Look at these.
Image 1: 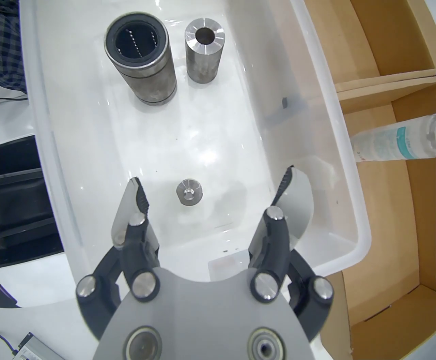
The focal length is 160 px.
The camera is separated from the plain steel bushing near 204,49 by 143 millimeters.
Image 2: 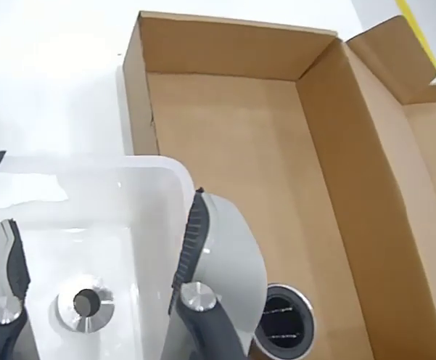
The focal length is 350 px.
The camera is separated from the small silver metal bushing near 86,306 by 206 millimeters.
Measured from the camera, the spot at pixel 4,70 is 295 millimeters away.
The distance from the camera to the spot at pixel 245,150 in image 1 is 198 millimeters.
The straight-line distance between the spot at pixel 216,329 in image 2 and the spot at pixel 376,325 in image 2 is 310 millimeters.
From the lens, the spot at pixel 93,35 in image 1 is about 175 millimeters away.
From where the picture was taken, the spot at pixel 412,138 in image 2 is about 510 millimeters away.
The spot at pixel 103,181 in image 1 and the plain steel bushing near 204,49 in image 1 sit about 172 millimeters from each other.
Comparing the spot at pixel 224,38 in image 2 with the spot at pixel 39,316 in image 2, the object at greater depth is the spot at pixel 224,38 in image 2.
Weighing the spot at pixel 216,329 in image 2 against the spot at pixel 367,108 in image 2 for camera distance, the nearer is the spot at pixel 216,329 in image 2.
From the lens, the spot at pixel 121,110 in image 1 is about 183 millimeters away.
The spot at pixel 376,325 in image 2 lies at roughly 339 millimeters from the camera.
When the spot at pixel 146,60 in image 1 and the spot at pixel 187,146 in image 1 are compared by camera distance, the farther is the spot at pixel 187,146 in image 1.
